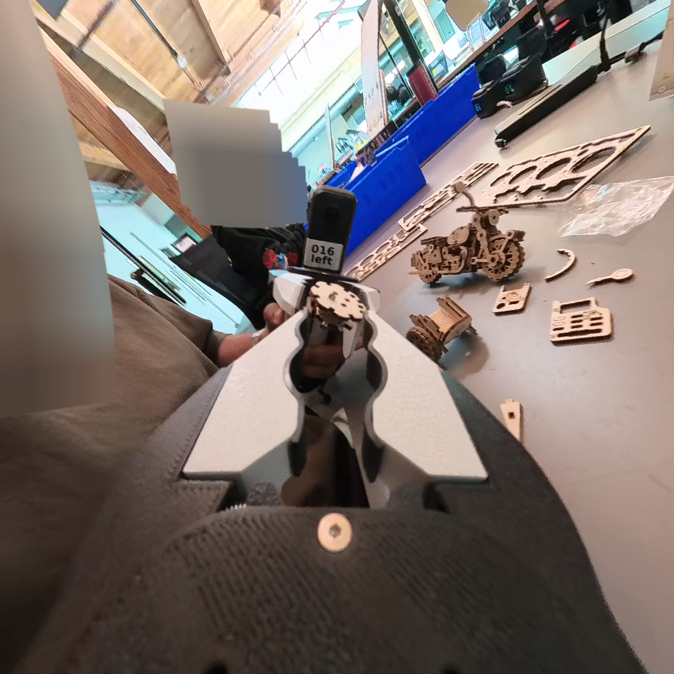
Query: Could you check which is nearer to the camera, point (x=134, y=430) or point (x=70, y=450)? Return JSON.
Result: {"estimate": "point (x=70, y=450)"}
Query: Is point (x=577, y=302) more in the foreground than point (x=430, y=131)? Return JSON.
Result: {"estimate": true}
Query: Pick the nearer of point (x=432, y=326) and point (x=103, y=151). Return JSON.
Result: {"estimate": "point (x=432, y=326)"}
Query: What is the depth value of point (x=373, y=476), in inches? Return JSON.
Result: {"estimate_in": 7.8}
